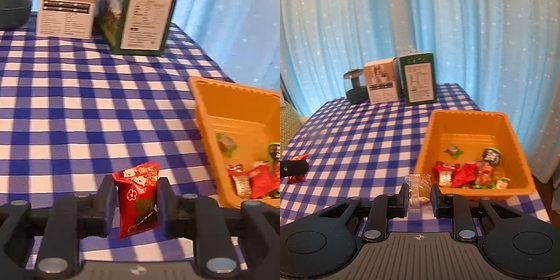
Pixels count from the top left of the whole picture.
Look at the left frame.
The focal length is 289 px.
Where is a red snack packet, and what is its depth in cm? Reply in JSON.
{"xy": [137, 200], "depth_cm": 14.0}
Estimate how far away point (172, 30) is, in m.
0.85
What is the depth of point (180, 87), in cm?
58.1
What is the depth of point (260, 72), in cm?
102.8
